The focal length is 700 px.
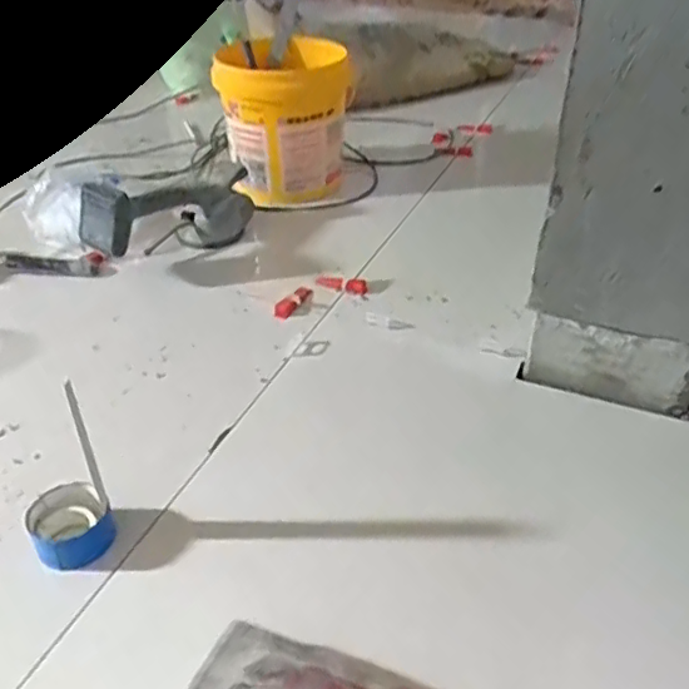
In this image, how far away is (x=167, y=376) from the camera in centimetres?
91.2

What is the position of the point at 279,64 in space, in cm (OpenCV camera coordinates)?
(-12.6, -54.8, 137.5)

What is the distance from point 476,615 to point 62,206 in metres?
0.943

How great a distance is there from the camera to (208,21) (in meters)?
1.830

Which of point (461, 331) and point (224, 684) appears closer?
point (224, 684)

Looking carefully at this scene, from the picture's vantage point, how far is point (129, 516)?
28.47 inches

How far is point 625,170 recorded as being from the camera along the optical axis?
71.3 centimetres

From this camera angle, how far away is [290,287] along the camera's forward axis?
1.076 meters

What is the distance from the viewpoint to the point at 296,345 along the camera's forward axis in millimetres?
949

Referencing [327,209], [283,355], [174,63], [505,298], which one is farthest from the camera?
[174,63]

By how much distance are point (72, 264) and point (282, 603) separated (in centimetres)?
71.7

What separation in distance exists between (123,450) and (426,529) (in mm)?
364

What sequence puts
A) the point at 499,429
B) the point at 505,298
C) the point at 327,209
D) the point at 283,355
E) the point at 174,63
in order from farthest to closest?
the point at 174,63, the point at 327,209, the point at 505,298, the point at 283,355, the point at 499,429

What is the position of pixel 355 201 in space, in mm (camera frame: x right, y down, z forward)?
(20, -270, 1322)

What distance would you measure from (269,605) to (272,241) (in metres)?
0.822

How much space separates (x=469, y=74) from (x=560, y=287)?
1.158 meters

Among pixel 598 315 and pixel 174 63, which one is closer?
pixel 598 315

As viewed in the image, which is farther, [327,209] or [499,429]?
[327,209]

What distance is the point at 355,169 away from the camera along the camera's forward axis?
140.6cm

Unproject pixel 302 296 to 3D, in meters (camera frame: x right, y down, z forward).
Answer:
(-0.063, -0.072, 1.047)

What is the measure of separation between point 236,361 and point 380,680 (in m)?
0.483

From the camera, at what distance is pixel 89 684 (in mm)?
581

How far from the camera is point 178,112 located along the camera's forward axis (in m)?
1.845
